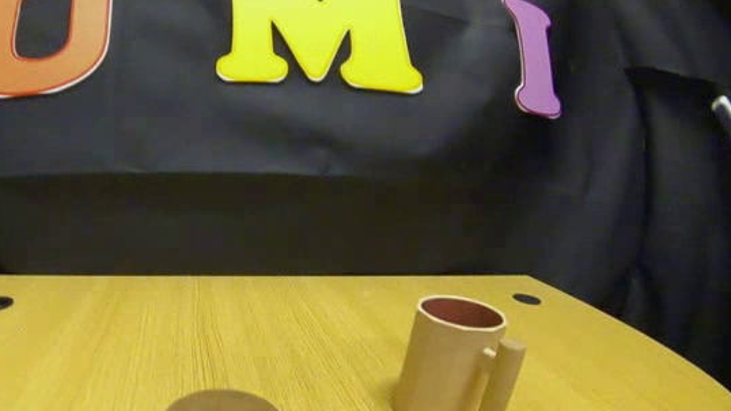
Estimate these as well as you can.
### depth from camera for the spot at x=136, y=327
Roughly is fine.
Maybe 0.39 m.

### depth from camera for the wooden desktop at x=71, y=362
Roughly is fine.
Maybe 0.29 m.

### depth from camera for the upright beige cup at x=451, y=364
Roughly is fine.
Maybe 0.29 m.

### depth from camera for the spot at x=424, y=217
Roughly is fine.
Maybe 0.74 m.

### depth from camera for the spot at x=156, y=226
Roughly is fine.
Maybe 0.56 m.

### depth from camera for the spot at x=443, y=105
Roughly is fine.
Maybe 0.75 m.

